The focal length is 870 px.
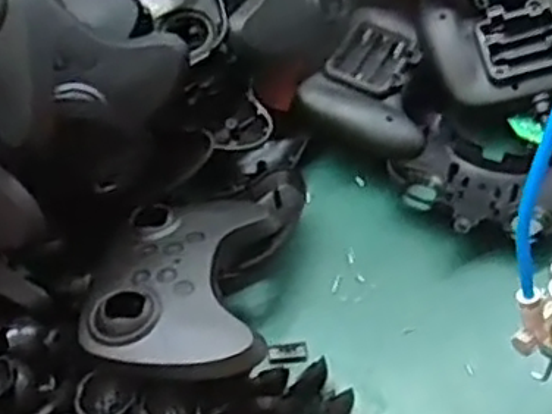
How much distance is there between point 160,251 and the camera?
45.6cm

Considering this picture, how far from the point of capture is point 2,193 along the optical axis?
16.07 inches

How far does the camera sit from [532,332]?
0.950 feet

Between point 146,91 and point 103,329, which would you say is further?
point 146,91

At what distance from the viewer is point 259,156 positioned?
21.58 inches

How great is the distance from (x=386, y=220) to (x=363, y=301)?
0.198 ft

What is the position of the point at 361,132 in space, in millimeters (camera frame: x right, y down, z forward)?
(52, -45, 527)

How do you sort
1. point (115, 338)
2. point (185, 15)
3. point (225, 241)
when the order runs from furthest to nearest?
point (185, 15)
point (225, 241)
point (115, 338)

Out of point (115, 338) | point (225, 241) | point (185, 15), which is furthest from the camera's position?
point (185, 15)

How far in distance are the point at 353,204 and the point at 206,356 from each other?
15.3 cm

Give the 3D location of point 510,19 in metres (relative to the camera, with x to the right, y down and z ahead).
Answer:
(0.148, -0.119, 0.545)

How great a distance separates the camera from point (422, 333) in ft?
1.52

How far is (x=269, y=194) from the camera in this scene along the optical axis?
1.645 feet

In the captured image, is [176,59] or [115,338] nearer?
[115,338]

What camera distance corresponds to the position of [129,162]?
1.564ft

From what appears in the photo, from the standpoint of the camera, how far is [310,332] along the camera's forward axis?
469 mm

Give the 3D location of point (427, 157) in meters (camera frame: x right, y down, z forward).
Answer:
(0.096, -0.031, 0.547)

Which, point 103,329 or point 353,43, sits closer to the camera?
point 103,329

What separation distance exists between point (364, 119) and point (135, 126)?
5.40 inches

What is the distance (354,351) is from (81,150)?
175 millimetres

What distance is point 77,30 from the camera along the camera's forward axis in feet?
1.50

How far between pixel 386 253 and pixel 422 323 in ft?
0.17

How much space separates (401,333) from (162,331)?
129 mm
